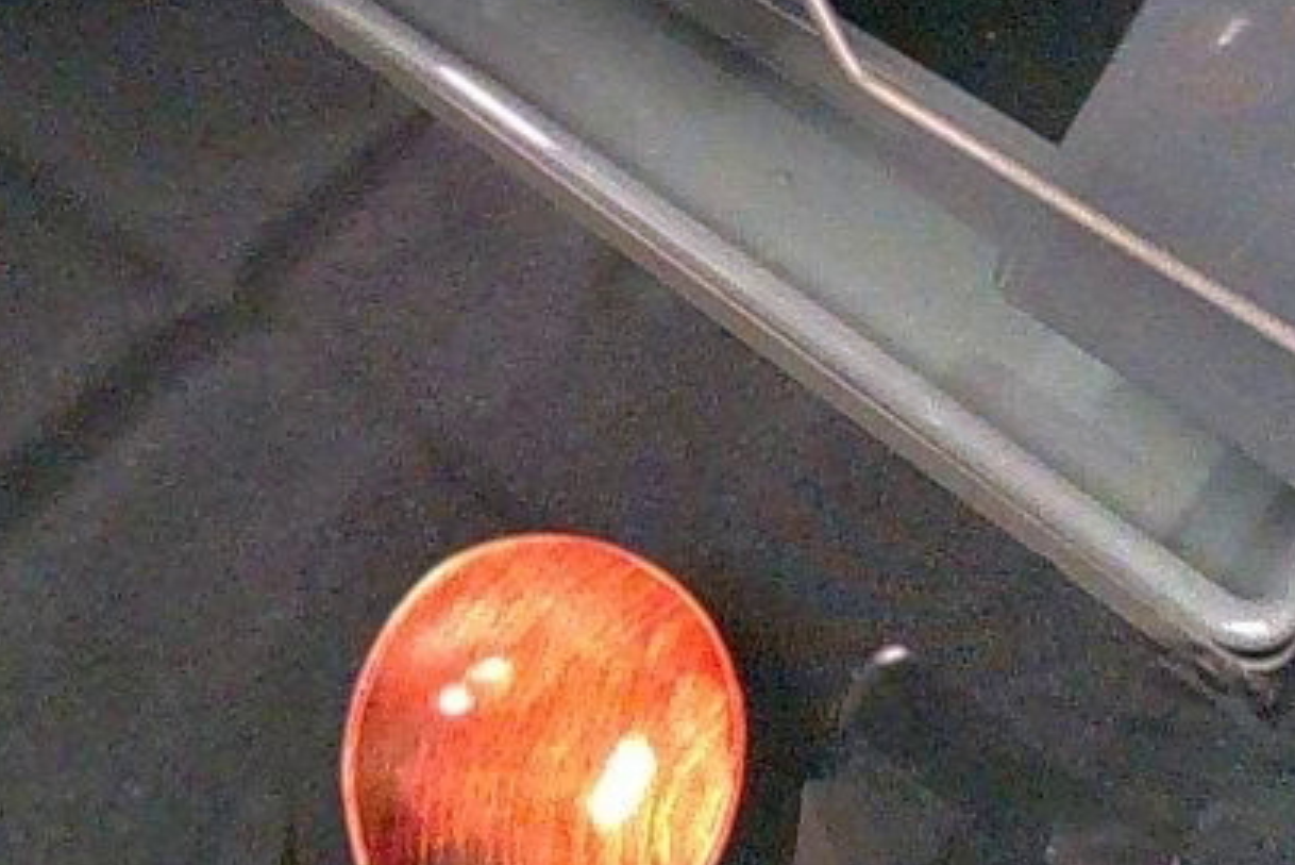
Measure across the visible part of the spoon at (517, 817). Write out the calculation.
Physical span ≈ 5.9 cm
Edges: (351, 838), (737, 791)
Span in the image = √((737 − 351)² + (838 − 791)²) = 389 px
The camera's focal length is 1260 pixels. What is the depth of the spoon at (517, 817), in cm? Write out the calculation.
Depth = focal length × physical span ÷ span in the image = 1260 × 5.9 ÷ 389 = 19.1 cm
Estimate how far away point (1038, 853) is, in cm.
20.4
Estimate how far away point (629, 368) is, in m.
0.25
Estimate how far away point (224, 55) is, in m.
0.28
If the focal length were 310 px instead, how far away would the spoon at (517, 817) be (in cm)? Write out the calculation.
Depth = focal length × physical span ÷ span in the image = 310 × 5.9 ÷ 389 = 4.7 cm
